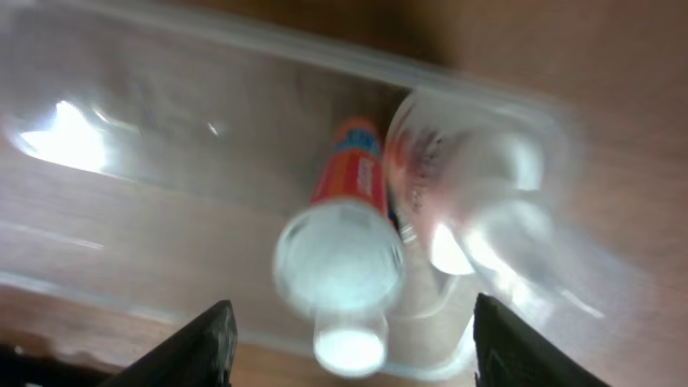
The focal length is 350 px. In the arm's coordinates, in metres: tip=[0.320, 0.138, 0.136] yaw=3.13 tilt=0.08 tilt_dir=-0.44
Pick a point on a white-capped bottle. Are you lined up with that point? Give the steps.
White-capped bottle: pixel (339, 263)
Where the gripper would land: (341, 308)
Gap right in the picture ≈ 0.000 m
Gap up in the picture ≈ 0.016 m
Picture right, in the arm's axes = (cos(yaw), sin(yaw)) = (cos(3.13), sin(3.13)) = (-1.000, 0.012)
Picture up, in the arm's axes = (-sin(yaw), cos(yaw)) = (-0.012, -1.000)
Move = gap right * picture right + gap up * picture up = 0.000 * (-1.000, 0.012) + 0.016 * (-0.012, -1.000) = (0.000, -0.016) m
Target = tip + move = (0.320, 0.138) + (0.000, -0.016) = (0.320, 0.122) m
Length of the move = sqrt(0.000^2 + (-0.016)^2) = 0.016 m
Lined up (within 0.02 m)? 0.016 < 0.02, so yes
